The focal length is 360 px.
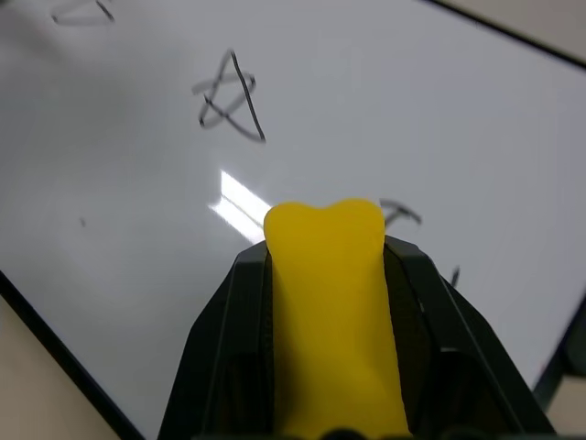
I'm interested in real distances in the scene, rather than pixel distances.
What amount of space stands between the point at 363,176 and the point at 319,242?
66mm

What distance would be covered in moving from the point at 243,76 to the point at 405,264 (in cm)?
12.5

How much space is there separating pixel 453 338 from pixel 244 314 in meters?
0.04

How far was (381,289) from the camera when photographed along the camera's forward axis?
0.09 metres

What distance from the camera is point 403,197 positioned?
0.479 feet

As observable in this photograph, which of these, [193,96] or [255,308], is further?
[193,96]

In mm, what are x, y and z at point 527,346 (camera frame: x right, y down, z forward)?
(86, 46, 129)

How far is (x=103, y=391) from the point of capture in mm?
134

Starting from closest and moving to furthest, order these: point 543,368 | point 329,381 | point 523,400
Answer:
point 523,400, point 329,381, point 543,368

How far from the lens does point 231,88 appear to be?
0.17 m

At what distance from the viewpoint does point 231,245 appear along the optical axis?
0.470ft

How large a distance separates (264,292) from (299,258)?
0.061ft

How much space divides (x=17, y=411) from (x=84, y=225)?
70 millimetres

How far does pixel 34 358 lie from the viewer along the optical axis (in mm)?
137

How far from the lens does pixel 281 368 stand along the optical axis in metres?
0.08

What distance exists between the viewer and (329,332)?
0.08 meters

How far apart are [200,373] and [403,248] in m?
0.06

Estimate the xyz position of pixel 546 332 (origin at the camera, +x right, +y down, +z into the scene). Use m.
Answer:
(0.094, 0.041, 0.130)

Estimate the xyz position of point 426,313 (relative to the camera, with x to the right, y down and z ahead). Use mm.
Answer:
(25, 17, 66)

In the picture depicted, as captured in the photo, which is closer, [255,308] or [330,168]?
[255,308]

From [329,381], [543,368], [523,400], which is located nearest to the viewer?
[523,400]

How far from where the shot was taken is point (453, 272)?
13.7cm
